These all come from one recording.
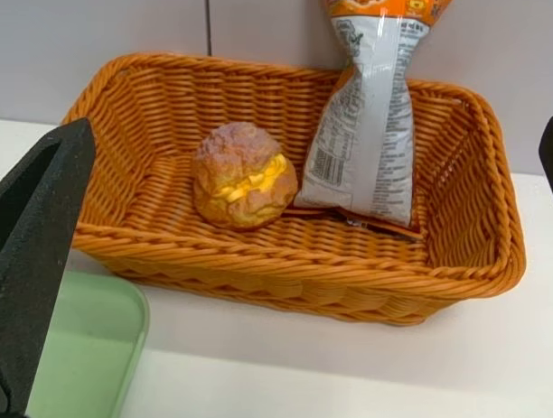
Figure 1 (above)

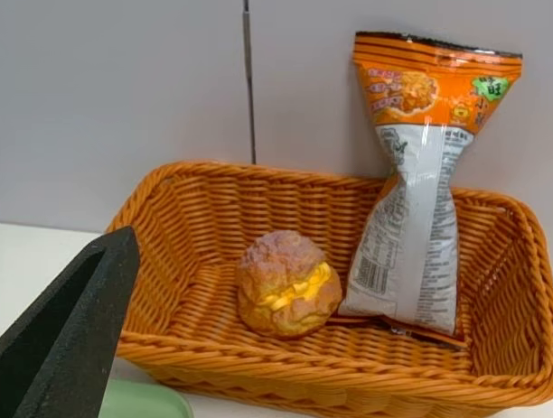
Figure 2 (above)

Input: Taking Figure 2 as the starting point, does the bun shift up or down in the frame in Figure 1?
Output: Up
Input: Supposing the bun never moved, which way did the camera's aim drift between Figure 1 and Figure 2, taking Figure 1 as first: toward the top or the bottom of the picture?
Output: The top
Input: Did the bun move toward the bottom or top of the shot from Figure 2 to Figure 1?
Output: Top
